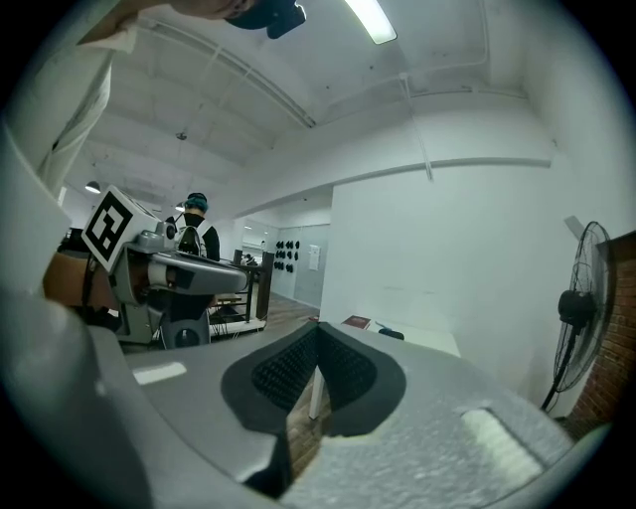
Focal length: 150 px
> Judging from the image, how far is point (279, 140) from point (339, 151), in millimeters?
Just about 1707 mm.
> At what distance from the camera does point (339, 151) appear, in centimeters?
155.7 cm from the camera.
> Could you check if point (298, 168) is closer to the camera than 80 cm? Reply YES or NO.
NO
